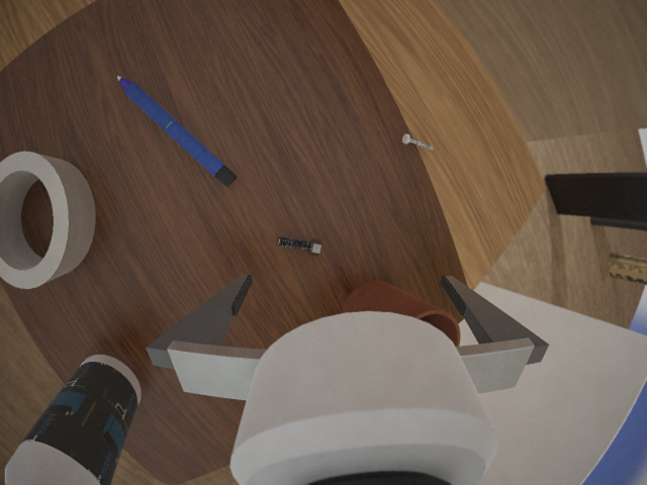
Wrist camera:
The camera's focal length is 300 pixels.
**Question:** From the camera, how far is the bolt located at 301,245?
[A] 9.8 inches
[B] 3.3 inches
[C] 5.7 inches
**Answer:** [A] 9.8 inches

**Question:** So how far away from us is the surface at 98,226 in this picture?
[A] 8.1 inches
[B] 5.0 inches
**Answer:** [A] 8.1 inches

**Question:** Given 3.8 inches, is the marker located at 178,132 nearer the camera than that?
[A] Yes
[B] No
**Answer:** [B] No

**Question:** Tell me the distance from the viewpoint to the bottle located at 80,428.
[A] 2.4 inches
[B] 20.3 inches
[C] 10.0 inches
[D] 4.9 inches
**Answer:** [D] 4.9 inches

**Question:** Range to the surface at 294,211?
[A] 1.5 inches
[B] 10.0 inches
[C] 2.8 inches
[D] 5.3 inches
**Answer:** [B] 10.0 inches

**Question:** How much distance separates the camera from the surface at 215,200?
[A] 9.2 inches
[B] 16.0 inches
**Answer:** [A] 9.2 inches

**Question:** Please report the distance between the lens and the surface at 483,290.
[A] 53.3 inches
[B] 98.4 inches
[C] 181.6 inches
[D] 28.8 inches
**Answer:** [D] 28.8 inches

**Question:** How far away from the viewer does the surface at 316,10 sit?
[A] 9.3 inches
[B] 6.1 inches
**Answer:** [A] 9.3 inches

